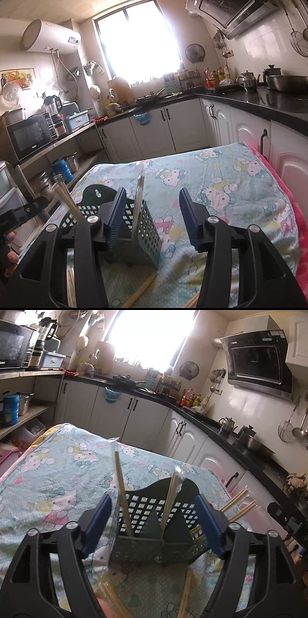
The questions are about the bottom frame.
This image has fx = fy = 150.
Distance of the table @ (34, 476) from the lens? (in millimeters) That's 275 millimeters.
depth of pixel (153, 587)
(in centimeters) Its depth is about 18.8 centimeters.
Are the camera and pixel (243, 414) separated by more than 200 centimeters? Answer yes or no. no
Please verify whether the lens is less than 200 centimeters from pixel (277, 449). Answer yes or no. yes
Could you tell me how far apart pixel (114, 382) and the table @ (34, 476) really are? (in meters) Roughly 1.489 meters.
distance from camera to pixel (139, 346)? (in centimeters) The camera is 163.4 centimeters from pixel (139, 346).
